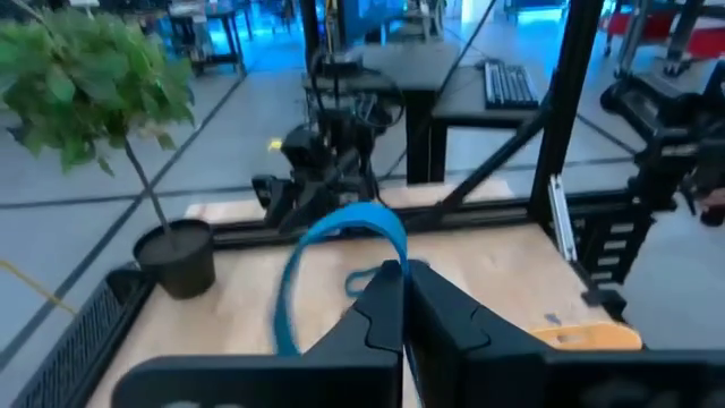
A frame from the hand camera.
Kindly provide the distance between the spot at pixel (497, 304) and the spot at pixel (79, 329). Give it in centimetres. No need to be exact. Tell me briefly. Somewhere around 64 centimetres.
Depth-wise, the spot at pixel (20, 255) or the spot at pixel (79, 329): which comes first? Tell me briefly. The spot at pixel (79, 329) is closer to the camera.
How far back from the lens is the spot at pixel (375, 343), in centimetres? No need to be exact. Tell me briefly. Around 6 centimetres.
